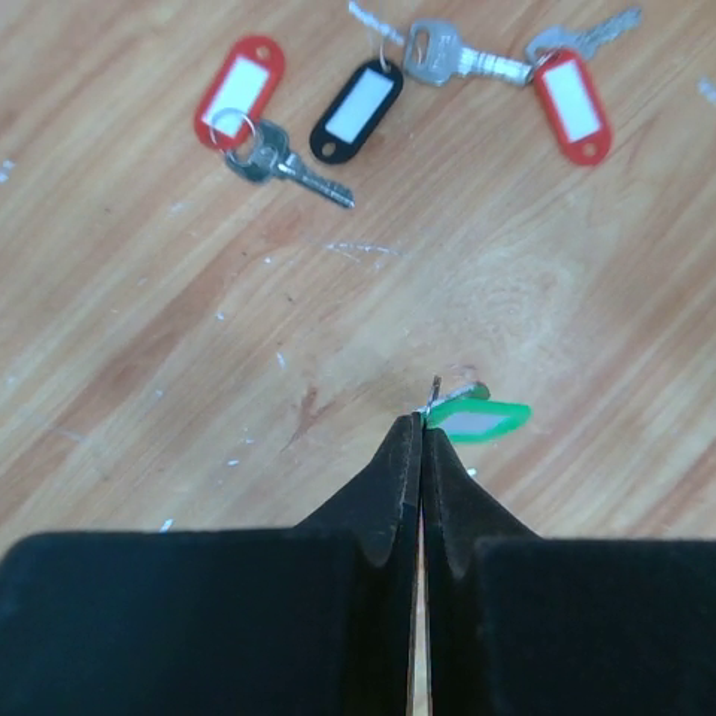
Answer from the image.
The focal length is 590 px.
- Measure longest side of the black-tagged key near (366, 97).
[A] 1.9 inches [B] 5.4 inches [C] 3.2 inches
- [A]
- What's the distance from my viewpoint to the black-tagged key near (366, 97)?
[A] 9.0 inches [B] 17.0 inches
- [A]
